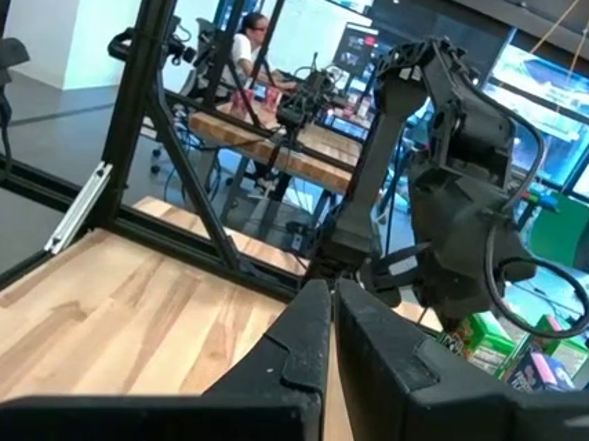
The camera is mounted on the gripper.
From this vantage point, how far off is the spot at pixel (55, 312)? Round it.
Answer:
51 cm
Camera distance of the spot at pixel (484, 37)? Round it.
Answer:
386 cm
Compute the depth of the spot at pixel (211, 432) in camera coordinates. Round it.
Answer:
3 cm
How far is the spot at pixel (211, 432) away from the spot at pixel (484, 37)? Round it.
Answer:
445 cm
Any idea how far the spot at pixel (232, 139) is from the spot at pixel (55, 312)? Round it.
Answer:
121 cm
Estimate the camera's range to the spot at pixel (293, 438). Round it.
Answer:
3 cm
